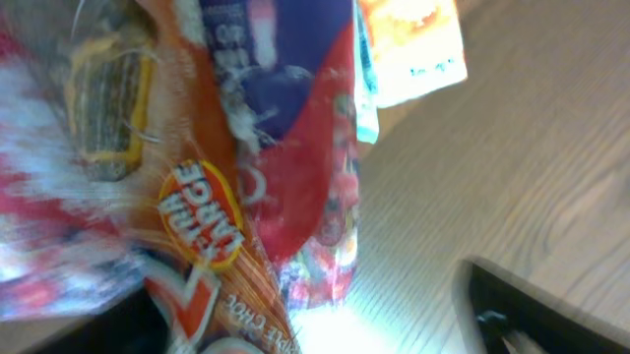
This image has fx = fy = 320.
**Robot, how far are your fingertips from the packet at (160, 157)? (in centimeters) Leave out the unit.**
5.6

